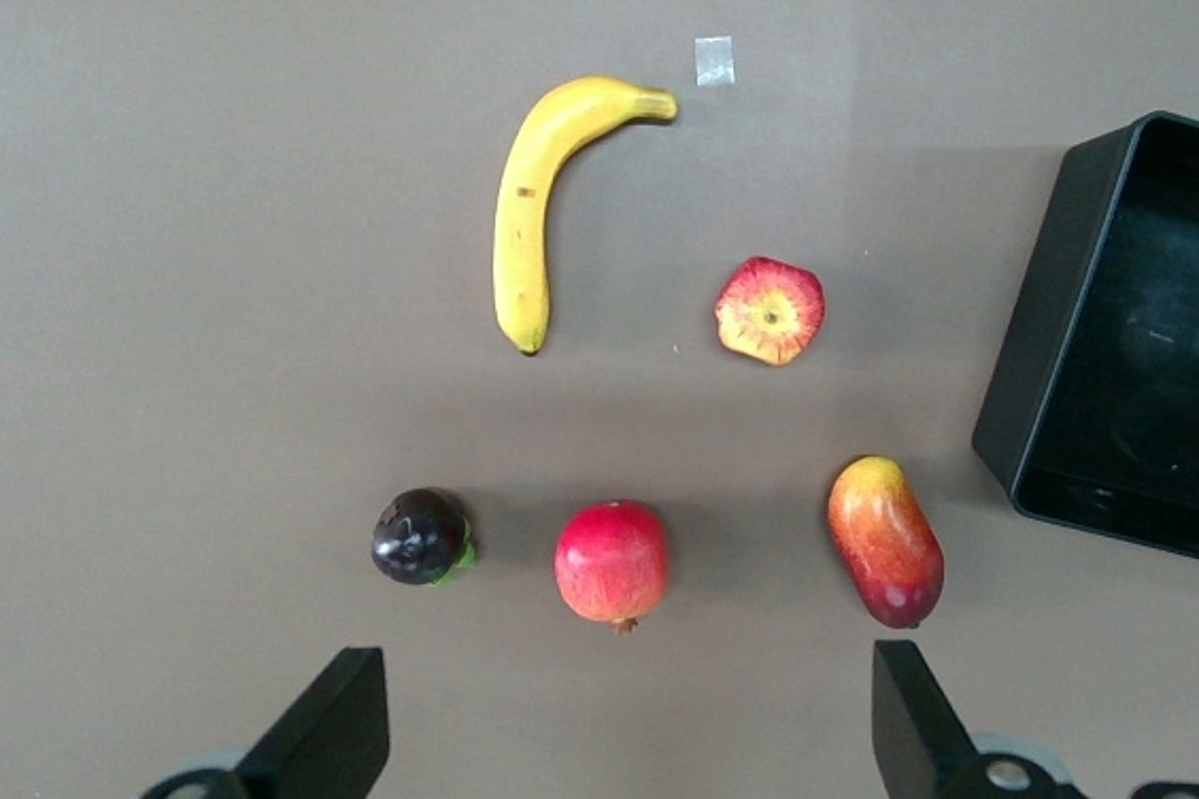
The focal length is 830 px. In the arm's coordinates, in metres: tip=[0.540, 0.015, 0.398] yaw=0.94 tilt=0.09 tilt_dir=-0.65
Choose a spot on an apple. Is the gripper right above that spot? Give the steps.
Apple: pixel (772, 309)
Spot straight below the gripper: (672, 336)
Offset right in the image ≈ 0.062 m
Offset up in the image ≈ 0.025 m
Image right, in the arm's axes = (cos(yaw), sin(yaw)) = (cos(0.94), sin(0.94)) = (0.590, 0.808)
Image up, in the arm's axes = (-sin(yaw), cos(yaw)) = (-0.808, 0.590)
Move = offset right * image right + offset up * image up = 0.062 * (0.590, 0.808) + 0.025 * (-0.808, 0.590) = (0.016, 0.065) m
Goal = tip + move = (0.540, 0.015) + (0.016, 0.065) = (0.556, 0.080) m
Distance to move = sqrt(0.016^2 + 0.065^2) = 0.067 m
Lined up (within 0.02 m)? 0.067 >= 0.02, so no
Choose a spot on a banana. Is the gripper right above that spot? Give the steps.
Banana: pixel (587, 107)
Spot straight below the gripper: (672, 336)
Offset right in the image ≈ -0.048 m
Offset up in the image ≈ 0.150 m
Image right, in the arm's axes = (cos(yaw), sin(yaw)) = (cos(0.94), sin(0.94)) = (0.590, 0.808)
Image up, in the arm's axes = (-sin(yaw), cos(yaw)) = (-0.808, 0.590)
Move = offset right * image right + offset up * image up = -0.048 * (0.590, 0.808) + 0.150 * (-0.808, 0.590) = (-0.150, 0.050) m
Goal = tip + move = (0.540, 0.015) + (-0.150, 0.050) = (0.390, 0.065) m
Distance to move = sqrt((-0.150)^2 + 0.050^2) = 0.158 m
Lined up (within 0.02 m)? 0.158 >= 0.02, so no
